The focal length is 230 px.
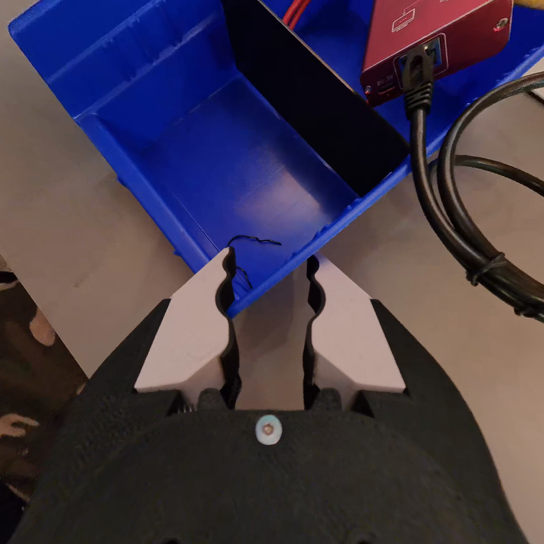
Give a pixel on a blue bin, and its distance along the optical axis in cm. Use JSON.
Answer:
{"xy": [223, 165], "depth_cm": 21.7}

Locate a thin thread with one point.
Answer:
[256, 238]

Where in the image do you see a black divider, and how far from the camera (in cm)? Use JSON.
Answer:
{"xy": [309, 97], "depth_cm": 16.7}

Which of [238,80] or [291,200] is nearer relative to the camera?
[291,200]

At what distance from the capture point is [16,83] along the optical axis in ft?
0.838

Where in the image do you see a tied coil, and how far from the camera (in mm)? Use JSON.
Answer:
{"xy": [482, 265], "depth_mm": 91}

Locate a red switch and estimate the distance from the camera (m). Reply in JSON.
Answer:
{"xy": [435, 41], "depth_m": 0.105}

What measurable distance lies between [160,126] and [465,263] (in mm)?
263

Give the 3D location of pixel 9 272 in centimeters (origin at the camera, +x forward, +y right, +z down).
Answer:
(26.6, -30.6, 0.0)

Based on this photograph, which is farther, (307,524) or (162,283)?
(162,283)

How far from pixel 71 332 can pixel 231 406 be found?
0.534ft

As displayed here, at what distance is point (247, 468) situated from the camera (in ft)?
0.144

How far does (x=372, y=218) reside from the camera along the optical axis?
0.676 ft

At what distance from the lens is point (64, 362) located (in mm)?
221

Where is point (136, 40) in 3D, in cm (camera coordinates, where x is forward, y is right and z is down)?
(16.8, -10.0, -17.0)

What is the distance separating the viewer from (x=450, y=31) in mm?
101

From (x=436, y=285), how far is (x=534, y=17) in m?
0.182

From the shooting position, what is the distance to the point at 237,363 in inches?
3.15

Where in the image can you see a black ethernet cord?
(418, 85)

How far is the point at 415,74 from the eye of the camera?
4.37 inches

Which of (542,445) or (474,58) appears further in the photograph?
(542,445)

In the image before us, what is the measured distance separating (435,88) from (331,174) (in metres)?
0.127

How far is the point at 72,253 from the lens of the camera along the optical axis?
0.222 metres
